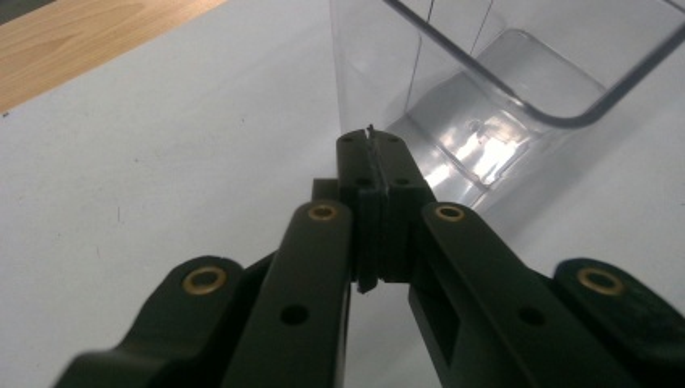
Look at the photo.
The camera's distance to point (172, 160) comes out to 16.7 centimeters.
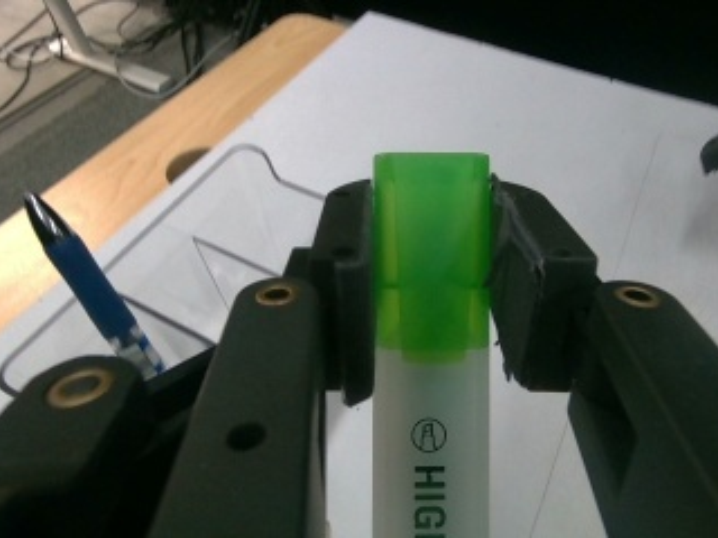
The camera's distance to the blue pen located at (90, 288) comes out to 17.0 centimeters.
